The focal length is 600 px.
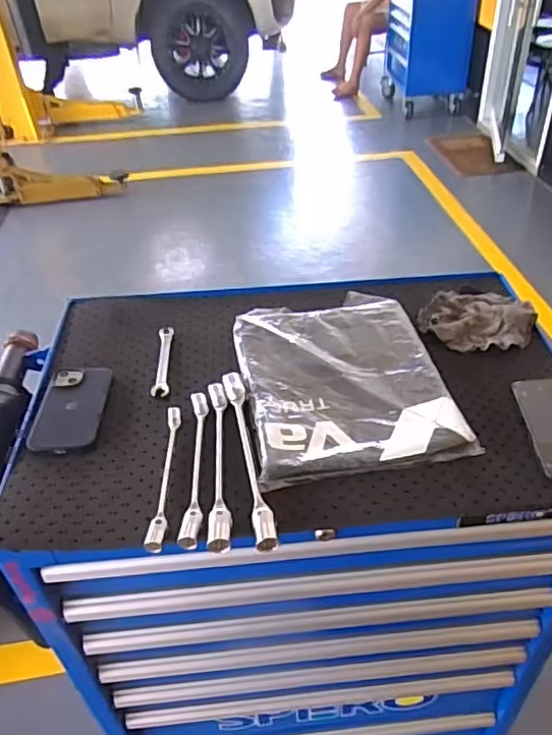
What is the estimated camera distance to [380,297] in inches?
35.81

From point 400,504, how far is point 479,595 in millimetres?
283

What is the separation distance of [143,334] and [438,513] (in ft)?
1.603

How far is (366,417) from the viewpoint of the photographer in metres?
0.703

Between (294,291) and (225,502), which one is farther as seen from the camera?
(294,291)

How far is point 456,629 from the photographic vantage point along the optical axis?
2.767ft

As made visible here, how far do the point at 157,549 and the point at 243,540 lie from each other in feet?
0.273

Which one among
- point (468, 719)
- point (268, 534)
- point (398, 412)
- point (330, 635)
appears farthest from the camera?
point (468, 719)

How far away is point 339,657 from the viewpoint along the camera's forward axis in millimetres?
887

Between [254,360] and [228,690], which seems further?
[228,690]

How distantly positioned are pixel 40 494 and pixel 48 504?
1.8cm

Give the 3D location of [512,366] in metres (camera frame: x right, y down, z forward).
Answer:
(0.309, 0.000, 0.778)

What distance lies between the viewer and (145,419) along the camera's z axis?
740 millimetres

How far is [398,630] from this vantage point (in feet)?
2.818

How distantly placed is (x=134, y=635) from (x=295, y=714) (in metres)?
0.348

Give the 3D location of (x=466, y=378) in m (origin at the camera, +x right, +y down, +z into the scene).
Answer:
(0.243, 0.015, 0.760)

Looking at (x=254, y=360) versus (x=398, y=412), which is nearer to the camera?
(x=398, y=412)

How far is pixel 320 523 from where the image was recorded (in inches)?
23.56

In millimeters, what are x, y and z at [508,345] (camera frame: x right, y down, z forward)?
(310, -28, 796)

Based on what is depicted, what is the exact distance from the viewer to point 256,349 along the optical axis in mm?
812

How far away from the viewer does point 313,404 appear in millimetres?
725

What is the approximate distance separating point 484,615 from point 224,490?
0.457m

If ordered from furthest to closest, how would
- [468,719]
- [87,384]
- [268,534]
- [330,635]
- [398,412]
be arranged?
1. [468,719]
2. [330,635]
3. [87,384]
4. [398,412]
5. [268,534]
